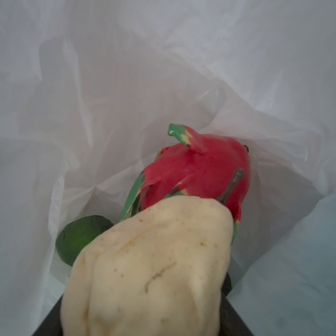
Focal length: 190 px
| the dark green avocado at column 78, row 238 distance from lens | 22.3 centimetres. |
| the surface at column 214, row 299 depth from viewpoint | 7.0 centimetres. |
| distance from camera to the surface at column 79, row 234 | 22.6 centimetres. |
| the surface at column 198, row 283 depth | 6.8 centimetres. |
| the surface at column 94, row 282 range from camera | 6.3 centimetres. |
